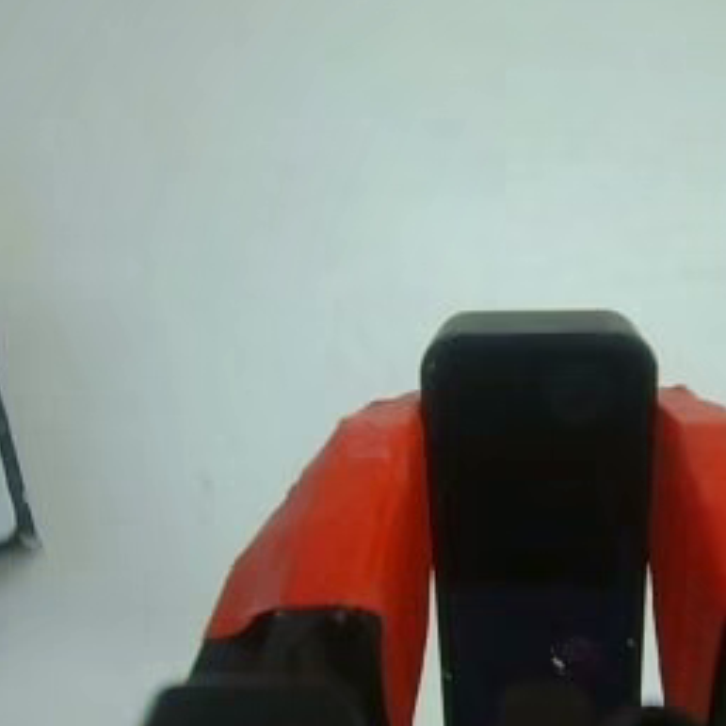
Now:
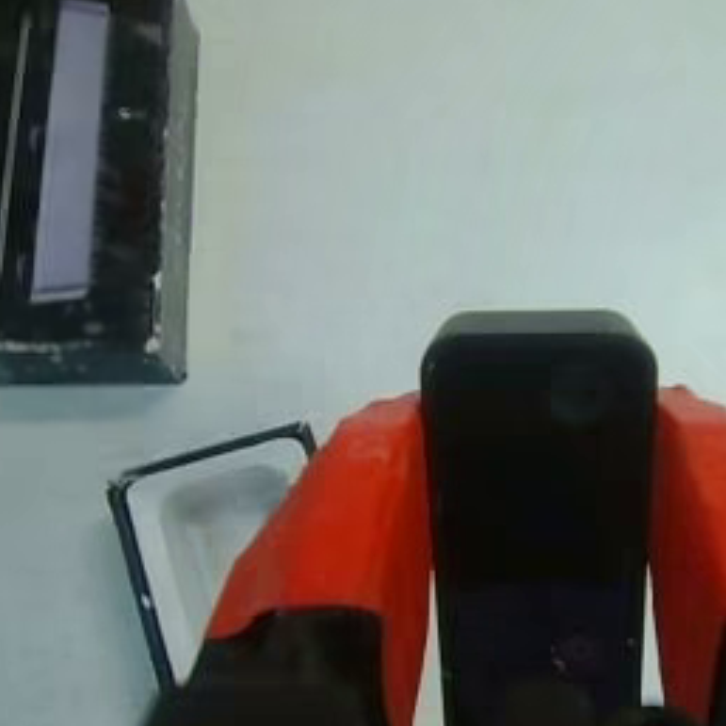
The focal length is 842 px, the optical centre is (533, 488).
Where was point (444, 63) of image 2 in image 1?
out of view
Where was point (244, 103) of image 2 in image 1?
out of view
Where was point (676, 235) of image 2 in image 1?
[350, 63]
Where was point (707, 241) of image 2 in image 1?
[378, 75]
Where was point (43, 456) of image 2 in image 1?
out of view
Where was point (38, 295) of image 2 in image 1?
out of view
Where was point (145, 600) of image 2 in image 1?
out of view
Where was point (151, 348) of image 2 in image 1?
out of view
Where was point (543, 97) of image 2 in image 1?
out of view
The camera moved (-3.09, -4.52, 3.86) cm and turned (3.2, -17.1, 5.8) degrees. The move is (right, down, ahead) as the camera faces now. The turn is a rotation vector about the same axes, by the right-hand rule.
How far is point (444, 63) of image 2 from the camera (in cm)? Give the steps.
Match in image 1: out of view, so can't triangulate
Depth by eye ≈ 25.5 cm
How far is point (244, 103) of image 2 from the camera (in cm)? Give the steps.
Match in image 1: out of view, so can't triangulate
Depth by eye ≈ 24.3 cm
